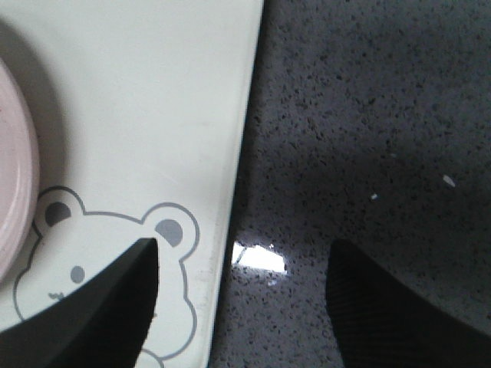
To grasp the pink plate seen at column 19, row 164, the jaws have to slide left.
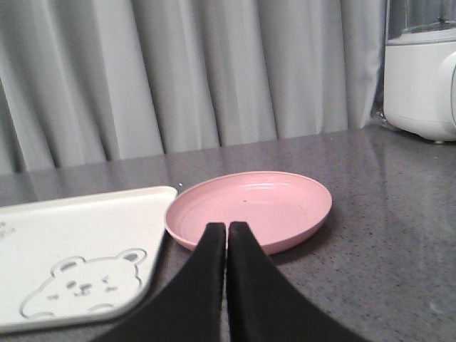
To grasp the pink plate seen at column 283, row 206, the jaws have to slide right.
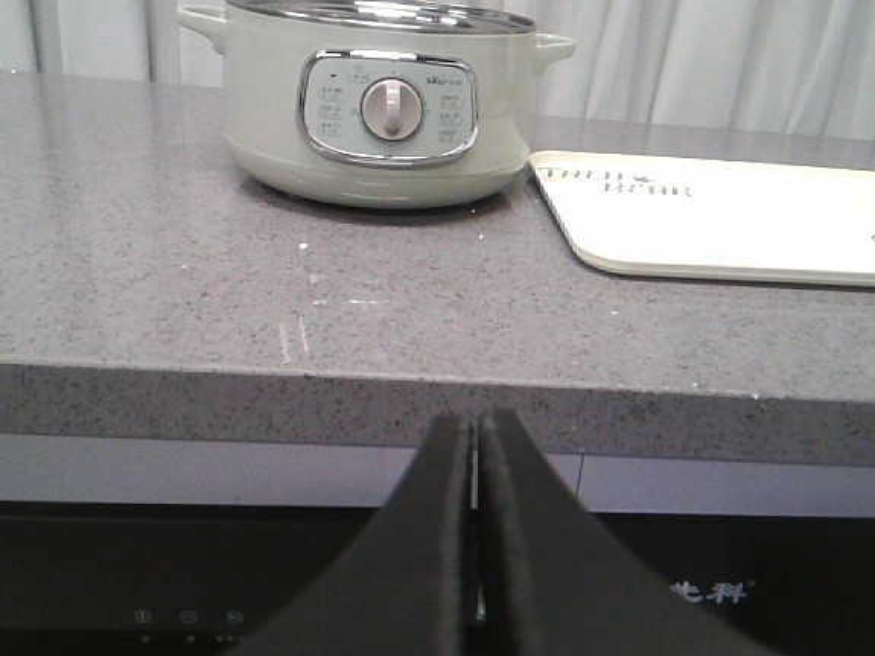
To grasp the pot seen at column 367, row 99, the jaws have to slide left.
